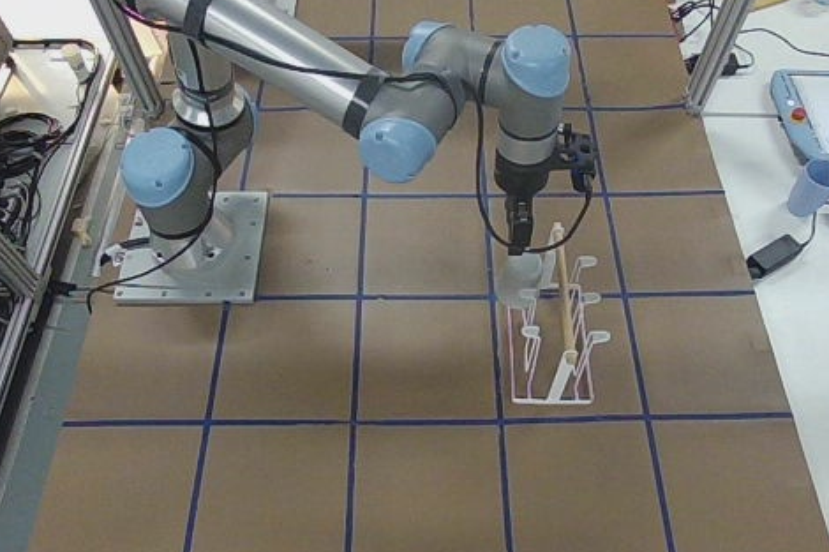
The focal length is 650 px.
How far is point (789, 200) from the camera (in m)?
1.364
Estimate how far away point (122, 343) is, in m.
1.135
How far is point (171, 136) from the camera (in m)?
1.039
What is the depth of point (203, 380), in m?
1.100
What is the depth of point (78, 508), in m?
0.995
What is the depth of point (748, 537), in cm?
96.6
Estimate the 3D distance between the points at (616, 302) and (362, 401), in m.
0.486
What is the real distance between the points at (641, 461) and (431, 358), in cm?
37.6
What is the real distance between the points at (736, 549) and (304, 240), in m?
0.895
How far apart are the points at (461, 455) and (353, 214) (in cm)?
52.6
